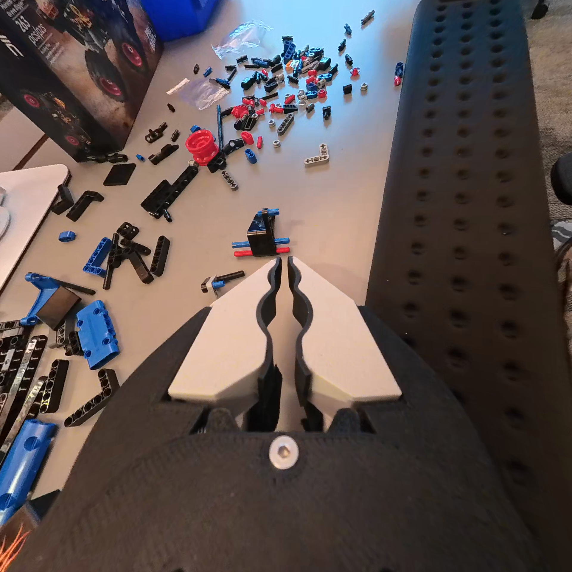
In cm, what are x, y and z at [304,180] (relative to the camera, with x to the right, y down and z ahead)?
(1.7, -10.0, 22.7)

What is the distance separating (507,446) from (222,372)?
13.3 centimetres

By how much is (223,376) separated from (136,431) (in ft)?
0.075

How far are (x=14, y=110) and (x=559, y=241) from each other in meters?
0.799

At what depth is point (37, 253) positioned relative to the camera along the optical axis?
265mm

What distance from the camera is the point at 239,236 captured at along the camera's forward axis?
216 mm

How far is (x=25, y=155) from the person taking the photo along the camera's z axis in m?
0.363

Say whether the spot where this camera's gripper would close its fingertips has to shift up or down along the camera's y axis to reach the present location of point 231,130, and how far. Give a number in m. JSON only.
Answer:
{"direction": "up", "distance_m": 0.168}

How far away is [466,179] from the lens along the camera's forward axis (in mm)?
168

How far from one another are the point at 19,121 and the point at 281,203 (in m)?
0.543

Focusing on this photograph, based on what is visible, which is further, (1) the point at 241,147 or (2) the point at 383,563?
(1) the point at 241,147

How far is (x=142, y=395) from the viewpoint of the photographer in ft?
0.209

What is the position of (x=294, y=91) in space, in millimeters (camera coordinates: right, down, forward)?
(10, -232, 287)

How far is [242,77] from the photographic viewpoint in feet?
1.065

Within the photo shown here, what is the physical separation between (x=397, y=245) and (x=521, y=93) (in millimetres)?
168

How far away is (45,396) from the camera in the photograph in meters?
0.184

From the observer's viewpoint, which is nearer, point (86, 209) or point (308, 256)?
point (308, 256)

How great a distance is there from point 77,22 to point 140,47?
0.111 meters

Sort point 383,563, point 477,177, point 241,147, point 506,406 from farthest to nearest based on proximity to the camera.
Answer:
point 241,147 > point 477,177 > point 506,406 > point 383,563

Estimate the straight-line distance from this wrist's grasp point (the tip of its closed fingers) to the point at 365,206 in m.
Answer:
0.097

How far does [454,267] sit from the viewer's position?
14.6cm

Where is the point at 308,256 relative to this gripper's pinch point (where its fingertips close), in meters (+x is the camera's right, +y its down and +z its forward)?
(0.018, -0.008, 0.041)

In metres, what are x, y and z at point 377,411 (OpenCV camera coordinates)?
(0.023, 0.032, 0.060)

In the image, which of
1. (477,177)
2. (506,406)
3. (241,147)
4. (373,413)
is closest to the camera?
(373,413)

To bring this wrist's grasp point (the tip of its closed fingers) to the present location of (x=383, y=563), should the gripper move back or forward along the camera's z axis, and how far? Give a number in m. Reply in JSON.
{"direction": "back", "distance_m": 0.115}

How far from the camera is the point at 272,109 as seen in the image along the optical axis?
0.274m
